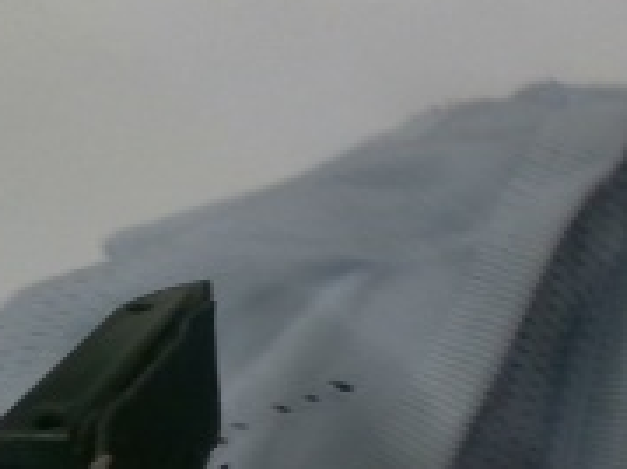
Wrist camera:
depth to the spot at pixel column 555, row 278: 5.4 in
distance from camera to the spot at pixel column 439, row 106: 8.1 in
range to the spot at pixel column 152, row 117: 9.3 in
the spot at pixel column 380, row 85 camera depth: 8.5 in
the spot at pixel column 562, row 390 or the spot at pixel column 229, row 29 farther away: the spot at pixel column 229, row 29
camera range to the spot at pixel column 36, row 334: 6.4 in
